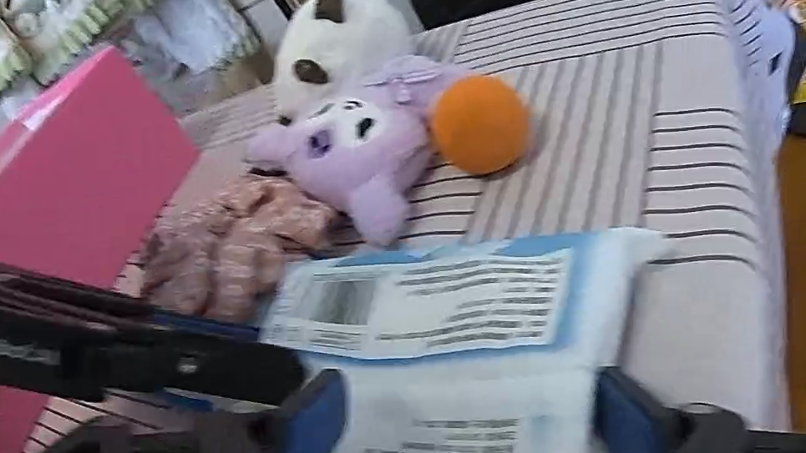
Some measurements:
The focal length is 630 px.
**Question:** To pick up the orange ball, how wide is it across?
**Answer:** 1.6 in.

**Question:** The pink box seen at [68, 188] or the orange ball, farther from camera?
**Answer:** The pink box.

